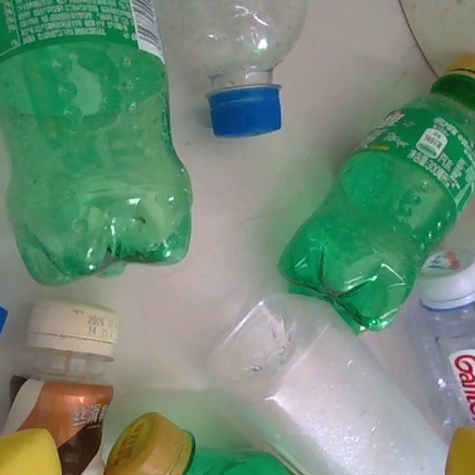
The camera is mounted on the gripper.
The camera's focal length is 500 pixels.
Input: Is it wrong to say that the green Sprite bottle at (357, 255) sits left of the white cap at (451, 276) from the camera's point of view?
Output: no
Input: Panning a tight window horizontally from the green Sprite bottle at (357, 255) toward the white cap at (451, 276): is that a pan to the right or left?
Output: right
